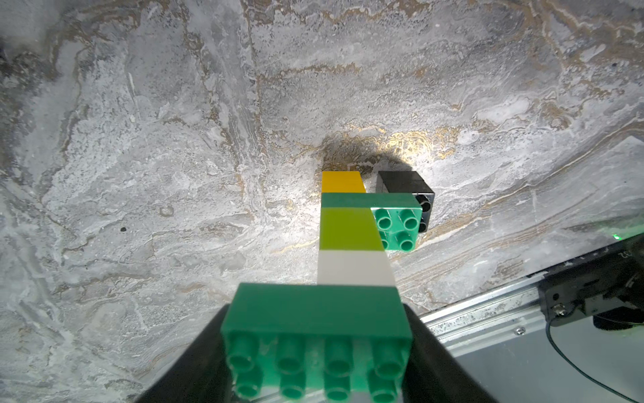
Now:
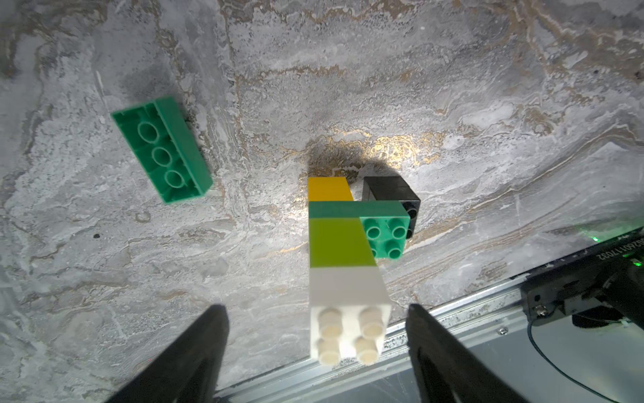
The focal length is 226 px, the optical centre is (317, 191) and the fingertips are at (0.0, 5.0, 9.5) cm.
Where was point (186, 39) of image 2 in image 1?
[211, 41]
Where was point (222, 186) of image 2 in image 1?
[242, 181]
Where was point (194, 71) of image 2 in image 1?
[218, 71]
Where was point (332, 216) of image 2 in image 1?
[343, 206]
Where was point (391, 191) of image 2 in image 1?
[404, 184]
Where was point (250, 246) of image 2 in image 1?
[266, 241]
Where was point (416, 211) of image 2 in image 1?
[430, 204]
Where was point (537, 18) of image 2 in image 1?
[553, 13]
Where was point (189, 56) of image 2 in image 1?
[213, 58]
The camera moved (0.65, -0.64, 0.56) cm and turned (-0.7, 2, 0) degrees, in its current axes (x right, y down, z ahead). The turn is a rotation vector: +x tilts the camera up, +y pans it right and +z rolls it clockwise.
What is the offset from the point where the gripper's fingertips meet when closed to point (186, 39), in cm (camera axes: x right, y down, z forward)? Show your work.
Same point in image 1: (211, 41)
Lens distortion: small
With the camera's turn undone = (211, 41) rotated by (0.7, -2, 0) degrees = (200, 34)
Parallax in x = 200 - 186 = 14 px
Pixels from centre = 200 - 317 = -117 px
Depth = (focal length × move right - pixels from centre × move ahead) / parallax = (226 × 0.65 - (-117) × 0.56) / 14 = (146.9 - (-65.52)) / 14 = 212.42 / 14 = 15.2 cm
Right of the camera ≈ -8.9 cm
Down from the camera ≈ -9.7 cm
Offset = (right, down, depth) - fingertips = (-8.9, -9.7, 15.2) - (0.0, 5.0, 9.5) = (-8.9, -14.7, 5.7) cm
Between the fingers? no
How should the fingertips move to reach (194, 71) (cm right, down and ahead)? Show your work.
Same point in image 1: (218, 71)
Lens distortion: small
With the camera's turn undone = (218, 71) rotated by (0.7, -2, 0) degrees = (208, 65)
Parallax in x = 208 - 194 = 14 px
Pixels from centre = 208 - 317 = -109 px
Depth = (focal length × move right - pixels from centre × move ahead) / parallax = (226 × 0.65 - (-109) × 0.56) / 14 = (146.9 - (-61.04)) / 14 = 207.94 / 14 = 14.9 cm
Right of the camera ≈ -8.1 cm
Down from the camera ≈ -7.4 cm
Offset = (right, down, depth) - fingertips = (-8.1, -7.4, 14.9) - (0.0, 5.0, 9.5) = (-8.1, -12.4, 5.4) cm
Between the fingers? no
